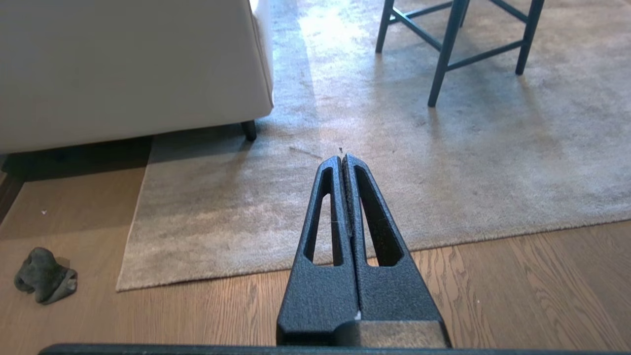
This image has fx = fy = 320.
> How far is the cloth at (45, 275) from where the picture was taken?
A: 30 in
B: 46 in
A
> how long is the cloth at (45, 275)
A: 5 in
B: 3 in
A
